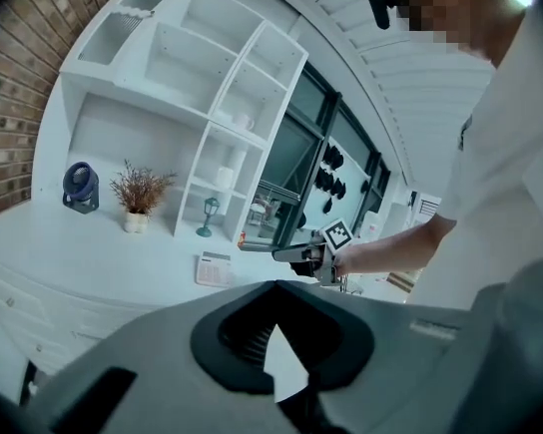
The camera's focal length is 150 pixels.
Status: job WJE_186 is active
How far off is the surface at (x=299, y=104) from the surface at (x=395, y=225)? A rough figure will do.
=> 11 ft
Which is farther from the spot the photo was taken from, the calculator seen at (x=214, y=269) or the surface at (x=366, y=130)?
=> The surface at (x=366, y=130)
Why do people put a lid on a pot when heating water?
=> A lid keeps heat in, so the water boils sooner.
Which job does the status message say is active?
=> WJE_186
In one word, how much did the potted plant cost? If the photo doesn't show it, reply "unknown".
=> Unknown
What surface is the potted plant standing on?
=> It is standing on a white desk.
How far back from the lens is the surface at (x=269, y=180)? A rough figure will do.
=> 5 ft
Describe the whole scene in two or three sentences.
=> A wide-angle view shows a white desk with shelves above it, holding a few small items such as a dried plant in a white pot and a pale calculator. A person in a white top stands on the right, with an arm reaching out to a hand-held device that has a black and white square marker. Dark-framed windows are in the background, and a dark gripper part is in the foreground.
